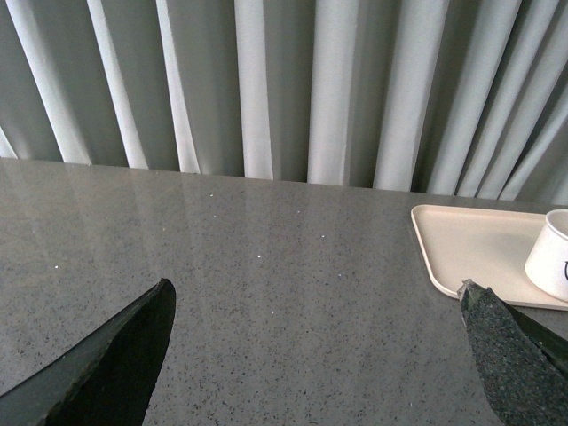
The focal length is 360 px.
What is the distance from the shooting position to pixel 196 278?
45.7 cm

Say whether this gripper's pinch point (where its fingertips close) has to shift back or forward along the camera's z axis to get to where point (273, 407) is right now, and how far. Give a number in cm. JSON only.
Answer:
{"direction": "forward", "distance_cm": 21.1}

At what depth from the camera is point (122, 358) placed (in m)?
0.073

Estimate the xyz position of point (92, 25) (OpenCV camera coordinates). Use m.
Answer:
(-0.336, -0.340, 0.618)

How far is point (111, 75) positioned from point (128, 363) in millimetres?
675

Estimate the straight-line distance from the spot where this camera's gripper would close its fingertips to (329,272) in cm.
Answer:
37.5

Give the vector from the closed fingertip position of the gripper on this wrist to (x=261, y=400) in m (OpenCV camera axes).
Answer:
(-0.028, 0.143, 0.216)

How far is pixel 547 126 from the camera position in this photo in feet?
1.870

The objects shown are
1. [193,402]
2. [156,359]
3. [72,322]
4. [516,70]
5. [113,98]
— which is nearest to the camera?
[156,359]

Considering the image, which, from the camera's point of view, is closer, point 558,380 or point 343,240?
point 558,380

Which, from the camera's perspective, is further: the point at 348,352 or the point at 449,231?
the point at 449,231

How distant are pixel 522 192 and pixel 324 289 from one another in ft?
1.533

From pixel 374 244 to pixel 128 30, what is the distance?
1.768 feet

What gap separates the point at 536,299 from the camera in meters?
0.431

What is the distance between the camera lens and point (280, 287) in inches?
17.48

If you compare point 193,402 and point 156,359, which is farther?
point 193,402

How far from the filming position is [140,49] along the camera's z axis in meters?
0.619

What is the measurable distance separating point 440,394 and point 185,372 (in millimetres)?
241

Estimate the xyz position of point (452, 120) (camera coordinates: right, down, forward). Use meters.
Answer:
(0.285, -0.165, 0.593)

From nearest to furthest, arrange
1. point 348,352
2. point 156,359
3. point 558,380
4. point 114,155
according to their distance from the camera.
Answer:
point 558,380, point 156,359, point 348,352, point 114,155

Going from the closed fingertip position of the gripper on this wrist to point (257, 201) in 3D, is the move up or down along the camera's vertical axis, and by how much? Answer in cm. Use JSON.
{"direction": "up", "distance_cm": 5.0}

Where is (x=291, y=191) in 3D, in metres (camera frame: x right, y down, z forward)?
(0.016, -0.051, 0.673)

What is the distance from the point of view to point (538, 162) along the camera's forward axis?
23.89 inches

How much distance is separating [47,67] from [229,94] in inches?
13.12

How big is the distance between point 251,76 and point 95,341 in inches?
22.74

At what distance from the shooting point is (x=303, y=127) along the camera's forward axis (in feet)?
2.199

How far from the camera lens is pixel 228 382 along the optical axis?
13.10 inches
